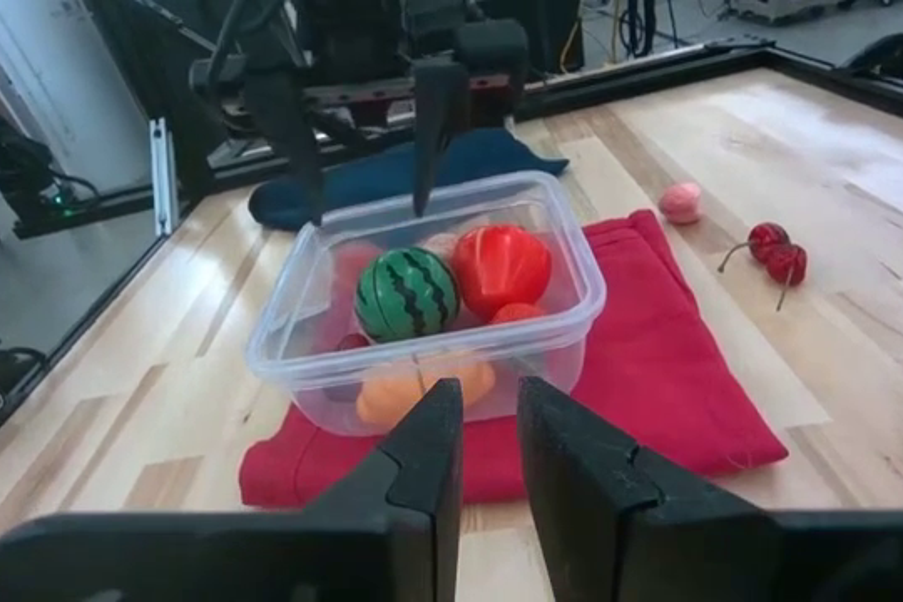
Sideways adjustment for the green striped toy melon in meters? Roughly is fine. Tell me briefly. Best guess: 0.03 meters left.
Sideways adjustment for the red toy fruit at pixel [500, 258] in meters? Roughly is fine. Tell me briefly. Best guess: 0.03 meters right.
how far forward must the claw go to be level with the green striped toy melon
Give it in meters. Roughly is fine. Tell me briefly. About 0.19 meters along the axis.
